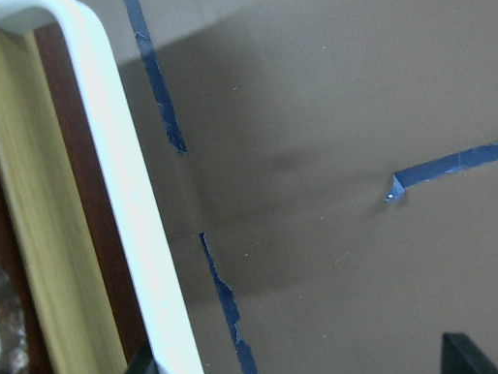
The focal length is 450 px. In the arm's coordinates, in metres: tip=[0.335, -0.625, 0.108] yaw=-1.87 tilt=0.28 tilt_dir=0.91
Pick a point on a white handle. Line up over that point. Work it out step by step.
White handle: at (30, 7)
Where the gripper would land: (338, 283)
Error right in the image ≈ -0.088 m
Error up in the image ≈ 0.122 m
Image right, in the arm's axes = (cos(yaw), sin(yaw)) = (cos(-1.87), sin(-1.87)) = (-0.295, -0.956)
Image up, in the arm's axes = (-sin(yaw), cos(yaw)) = (0.956, -0.295)
Move = error right × image right + error up × image up = -0.088 × (-0.295, -0.956) + 0.122 × (0.956, -0.295) = (0.143, 0.048) m
New position = tip + move = (0.335, -0.625) + (0.143, 0.048) = (0.478, -0.577) m
Distance to move = √(0.143² + 0.048²) = 0.151 m
Lined up before moving (within 0.02 m)? 0.151 ≥ 0.02, so no
